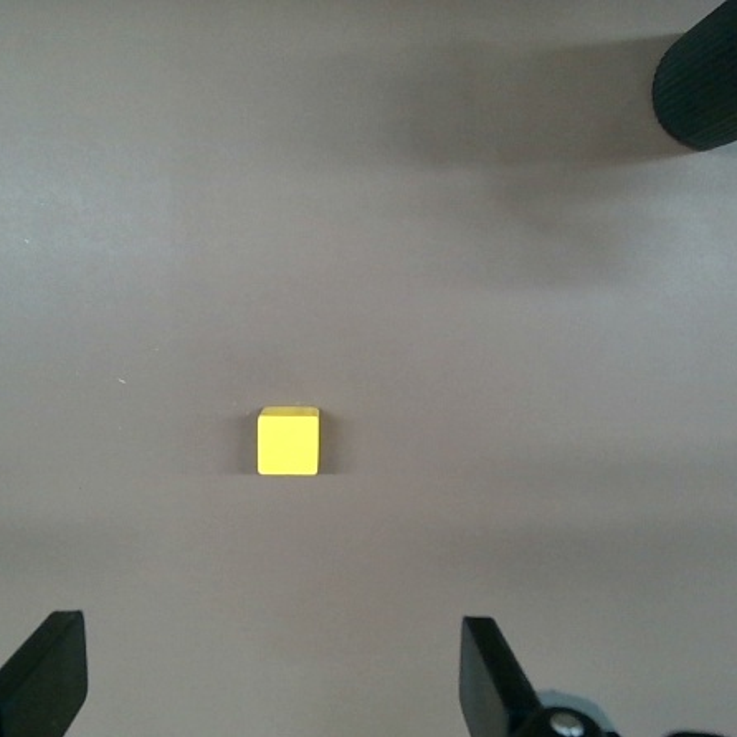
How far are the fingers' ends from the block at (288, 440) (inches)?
14.0
